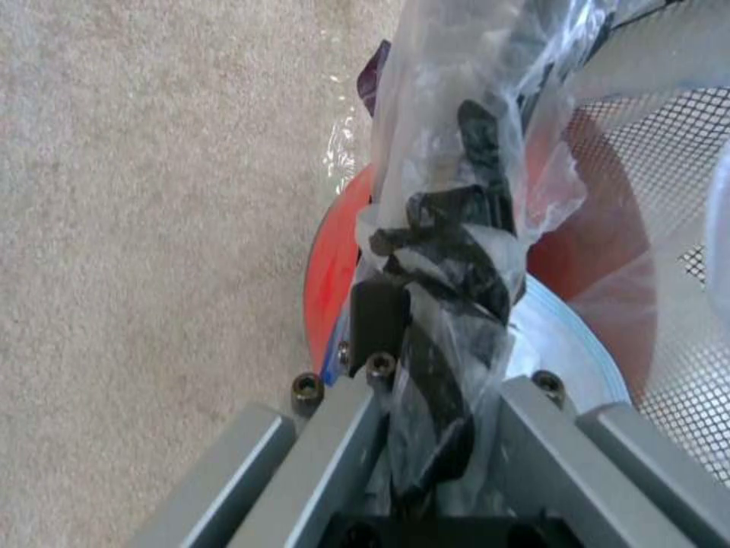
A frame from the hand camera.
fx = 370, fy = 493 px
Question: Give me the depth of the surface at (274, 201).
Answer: It's roughly 39.9 cm from the lens.

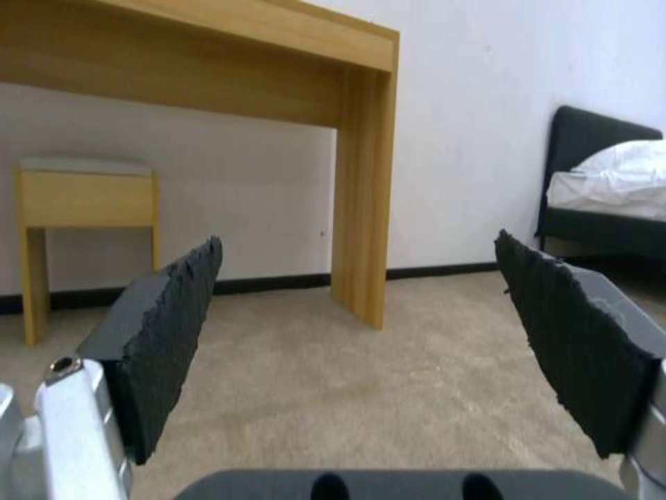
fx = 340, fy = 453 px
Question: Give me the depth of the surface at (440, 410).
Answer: It's roughly 82.6 cm from the lens.

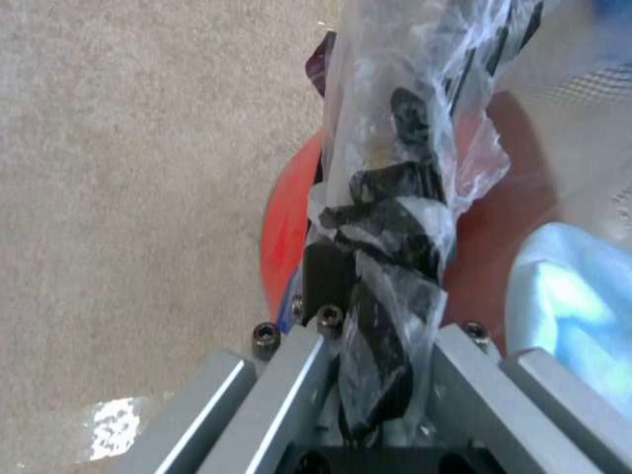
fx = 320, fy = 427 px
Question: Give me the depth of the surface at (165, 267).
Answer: It's roughly 38.9 cm from the lens.

